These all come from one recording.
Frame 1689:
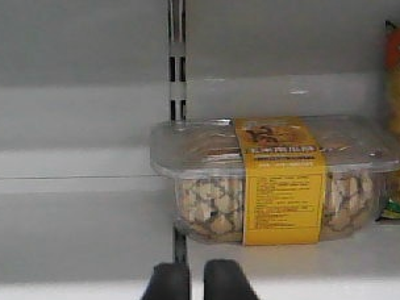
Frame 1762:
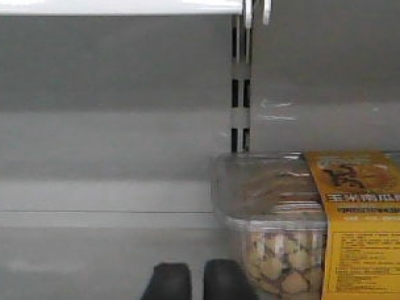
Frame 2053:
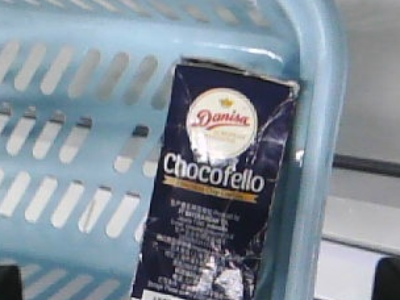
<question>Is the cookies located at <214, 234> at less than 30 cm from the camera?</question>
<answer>Yes</answer>
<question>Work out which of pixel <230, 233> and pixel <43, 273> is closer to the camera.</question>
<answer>Pixel <230, 233> is closer.</answer>
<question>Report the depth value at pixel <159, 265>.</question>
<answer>Pixel <159, 265> sits about 21.3 cm away.</answer>
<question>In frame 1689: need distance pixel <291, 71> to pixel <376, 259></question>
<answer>Around 22.8 cm.</answer>
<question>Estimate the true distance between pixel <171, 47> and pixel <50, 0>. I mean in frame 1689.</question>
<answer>Just about 13.6 cm.</answer>
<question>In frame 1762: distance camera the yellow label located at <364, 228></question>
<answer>48.3 cm from the camera.</answer>
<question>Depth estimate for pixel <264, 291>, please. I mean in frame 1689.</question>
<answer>Its depth is about 54.9 cm.</answer>
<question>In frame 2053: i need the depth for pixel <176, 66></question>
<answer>Close to 20.8 cm.</answer>
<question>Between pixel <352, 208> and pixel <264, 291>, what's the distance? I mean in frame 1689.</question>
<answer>My estimate is 12.8 cm.</answer>
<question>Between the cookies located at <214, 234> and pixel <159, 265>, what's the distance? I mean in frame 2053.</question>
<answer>roughly 2.1 cm</answer>
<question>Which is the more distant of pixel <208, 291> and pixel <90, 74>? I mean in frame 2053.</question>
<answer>Pixel <90, 74> is further.</answer>
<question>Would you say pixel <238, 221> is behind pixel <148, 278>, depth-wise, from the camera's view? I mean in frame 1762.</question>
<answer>No</answer>
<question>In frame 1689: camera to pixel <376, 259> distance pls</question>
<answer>Roughly 59.7 cm from the viewpoint.</answer>
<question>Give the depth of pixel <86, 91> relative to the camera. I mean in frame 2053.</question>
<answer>Roughly 38.4 cm.</answer>
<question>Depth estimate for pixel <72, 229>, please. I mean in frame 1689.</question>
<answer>Roughly 67.3 cm from the viewpoint.</answer>
